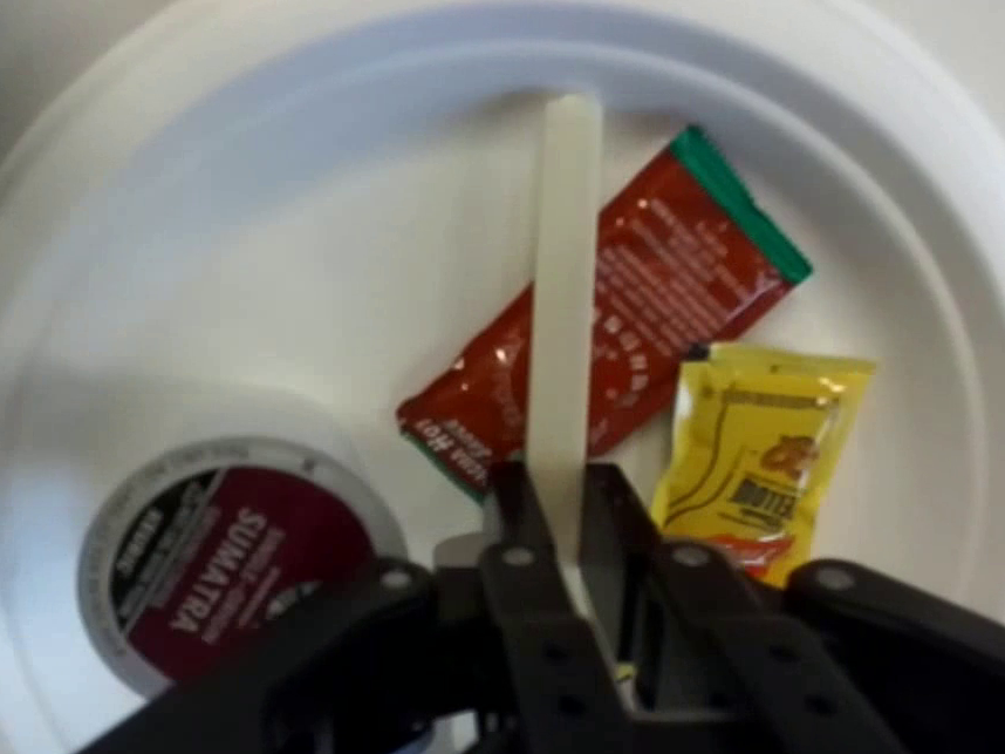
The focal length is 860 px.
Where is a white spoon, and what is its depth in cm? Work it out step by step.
Location: (568, 258)
Edge pixels: (529, 354), (590, 356)
Size in pixels = sqrt((590 - 529)^2 + (356 - 354)^2) = 61 px
Real size: about 1.1 cm
Distance = focal length * real size / size in pixels = 860 * 1.1 / 61 = 15.5 cm
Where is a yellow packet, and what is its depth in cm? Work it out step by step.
Location: (770, 450)
Edge pixels: (673, 421), (830, 478)
Size in pixels = sqrt((830 - 673)^2 + (478 - 421)^2) = 167 px
Real size: about 3.2 cm
Distance = focal length * real size / size in pixels = 860 * 3.2 / 167 = 16.5 cm
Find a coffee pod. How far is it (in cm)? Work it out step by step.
Location: (237, 563)
Edge pixels: (81, 621), (345, 468)
Size in pixels = sqrt((345 - 81)^2 + (621 - 468)^2) = 305 px
Real size: about 4.7 cm
Distance = focal length * real size / size in pixels = 860 * 4.7 / 305 = 13.3 cm
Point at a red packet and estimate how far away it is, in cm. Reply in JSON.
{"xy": [670, 276], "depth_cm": 15.9}
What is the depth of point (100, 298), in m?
0.148
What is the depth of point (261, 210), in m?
0.152
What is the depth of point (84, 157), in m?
0.142
